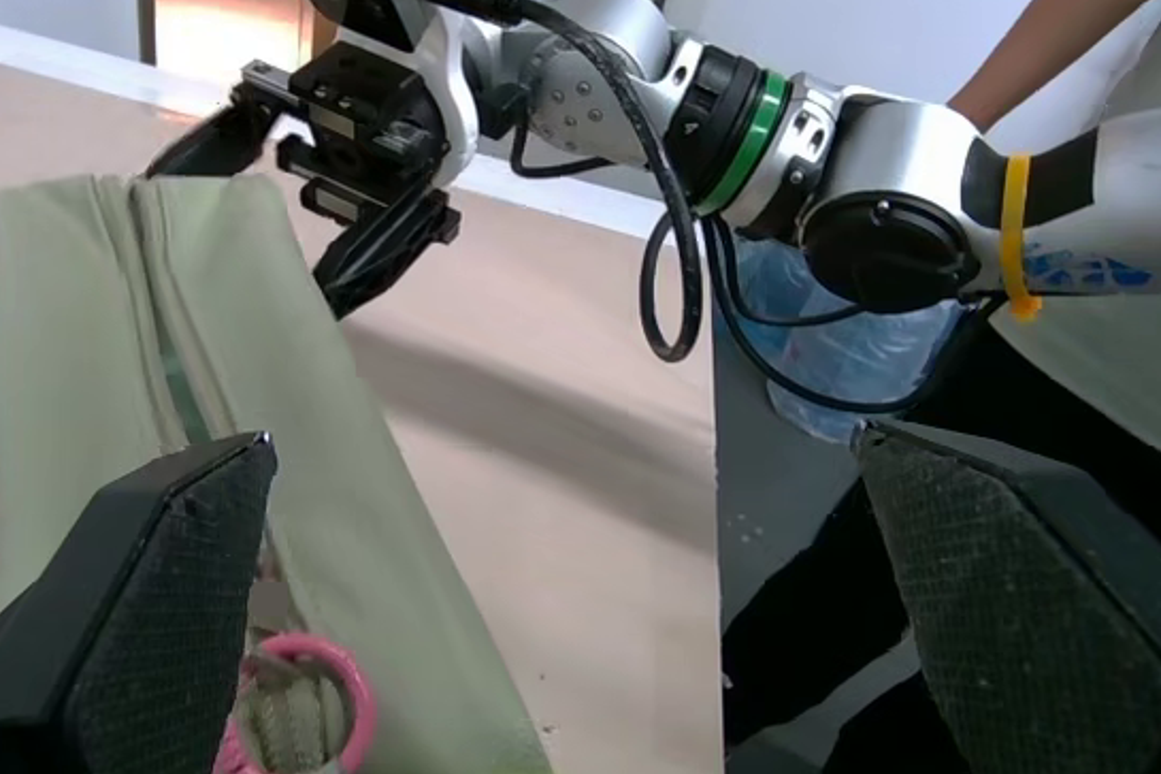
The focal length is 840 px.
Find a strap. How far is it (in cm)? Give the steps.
Position in the image: (1025, 305)
Opposite edges: (1011, 159), (1023, 321)
Apparent span = √((1023 - 1011)² + (321 - 159)²) = 162 px
True span ≈ 6.2 cm
Distance = focal length · true span / apparent span = 840 · 6.2 / 162 = 32.1 cm
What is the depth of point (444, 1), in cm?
26.0
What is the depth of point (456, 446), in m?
0.41
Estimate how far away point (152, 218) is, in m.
0.22
